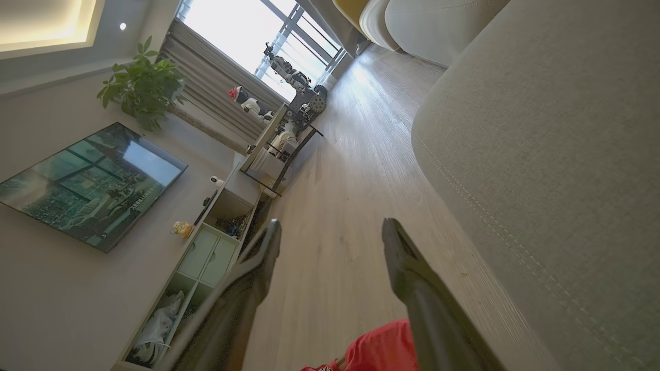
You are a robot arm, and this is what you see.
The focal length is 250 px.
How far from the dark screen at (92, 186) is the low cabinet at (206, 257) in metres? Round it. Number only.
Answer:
1.0
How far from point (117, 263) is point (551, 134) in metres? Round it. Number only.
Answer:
2.2
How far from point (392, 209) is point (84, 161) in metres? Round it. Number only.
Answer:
2.4
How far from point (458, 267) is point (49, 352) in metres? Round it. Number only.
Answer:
1.9
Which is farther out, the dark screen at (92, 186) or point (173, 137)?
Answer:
point (173, 137)
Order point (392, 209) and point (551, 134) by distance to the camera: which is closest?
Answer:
point (551, 134)
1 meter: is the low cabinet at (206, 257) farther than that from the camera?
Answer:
Yes
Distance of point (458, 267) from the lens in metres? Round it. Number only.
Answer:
0.6
